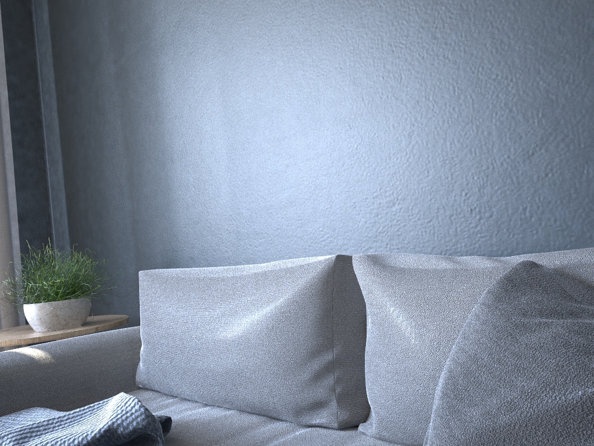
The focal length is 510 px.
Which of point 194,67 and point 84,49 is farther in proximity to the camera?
point 84,49

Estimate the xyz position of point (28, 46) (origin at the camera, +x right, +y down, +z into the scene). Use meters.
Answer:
(-1.52, -1.04, 2.91)

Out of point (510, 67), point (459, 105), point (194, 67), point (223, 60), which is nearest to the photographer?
point (510, 67)

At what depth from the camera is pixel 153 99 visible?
84.7 inches

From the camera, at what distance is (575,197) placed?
3.55 feet

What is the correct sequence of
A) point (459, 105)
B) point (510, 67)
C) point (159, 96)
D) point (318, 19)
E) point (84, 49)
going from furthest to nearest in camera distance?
1. point (84, 49)
2. point (159, 96)
3. point (318, 19)
4. point (459, 105)
5. point (510, 67)

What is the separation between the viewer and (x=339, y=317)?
1154 millimetres

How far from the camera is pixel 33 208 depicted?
2.84 m

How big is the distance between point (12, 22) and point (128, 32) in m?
1.07

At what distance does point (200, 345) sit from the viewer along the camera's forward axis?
52.4 inches

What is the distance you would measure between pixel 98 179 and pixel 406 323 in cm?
201

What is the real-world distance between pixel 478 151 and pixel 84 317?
1542 mm

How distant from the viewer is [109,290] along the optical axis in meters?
2.49

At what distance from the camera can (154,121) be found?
84.8 inches

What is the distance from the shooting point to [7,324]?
249 centimetres

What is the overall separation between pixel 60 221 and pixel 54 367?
1504 mm

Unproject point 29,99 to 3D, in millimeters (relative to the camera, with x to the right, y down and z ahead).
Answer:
(-1497, -740, 2883)

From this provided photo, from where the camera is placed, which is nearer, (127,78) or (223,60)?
(223,60)

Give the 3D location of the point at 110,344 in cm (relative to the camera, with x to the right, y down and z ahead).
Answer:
(-61, 37, 169)

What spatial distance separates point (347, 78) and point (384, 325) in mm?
791

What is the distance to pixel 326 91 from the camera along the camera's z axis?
4.99 ft

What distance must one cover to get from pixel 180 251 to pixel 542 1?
4.93ft

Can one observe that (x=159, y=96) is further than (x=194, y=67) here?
Yes
